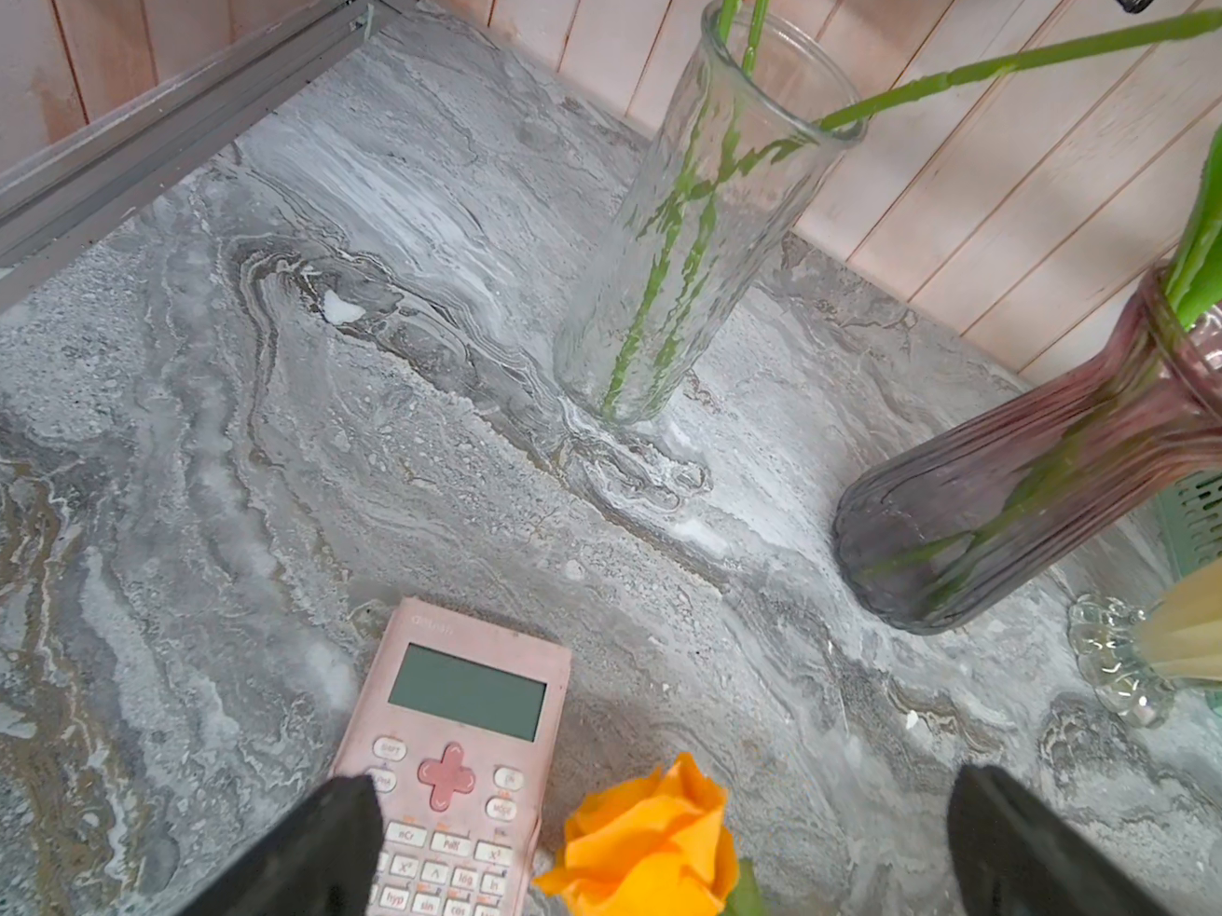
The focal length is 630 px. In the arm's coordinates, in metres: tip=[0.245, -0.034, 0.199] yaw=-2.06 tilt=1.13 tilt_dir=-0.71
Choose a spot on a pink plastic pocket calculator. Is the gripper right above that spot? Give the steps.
Pink plastic pocket calculator: pixel (462, 737)
Where the gripper would land: (458, 855)
Offset right in the picture ≈ -0.005 m
Offset up in the picture ≈ 0.037 m
Picture right, in the arm's axes = (cos(yaw), sin(yaw)) = (cos(-2.06), sin(-2.06)) = (-0.470, -0.883)
Picture up, in the arm's axes = (-sin(yaw), cos(yaw)) = (0.883, -0.470)
Move = offset right × picture right + offset up × picture up = -0.005 × (-0.470, -0.883) + 0.037 × (0.883, -0.470) = (0.035, -0.013) m
Goal = tip + move = (0.245, -0.034) + (0.035, -0.013) = (0.280, -0.047) m
Distance to move = √(0.035² + (-0.013)²) = 0.037 m
Lined up (within 0.02 m)? 0.037 ≥ 0.02, so no
